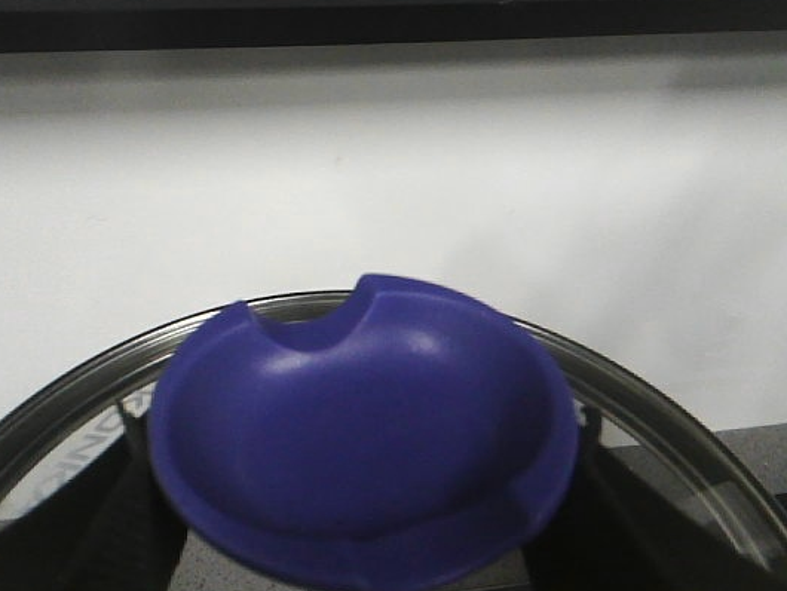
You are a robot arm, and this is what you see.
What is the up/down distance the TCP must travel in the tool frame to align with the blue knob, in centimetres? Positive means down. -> -0.7
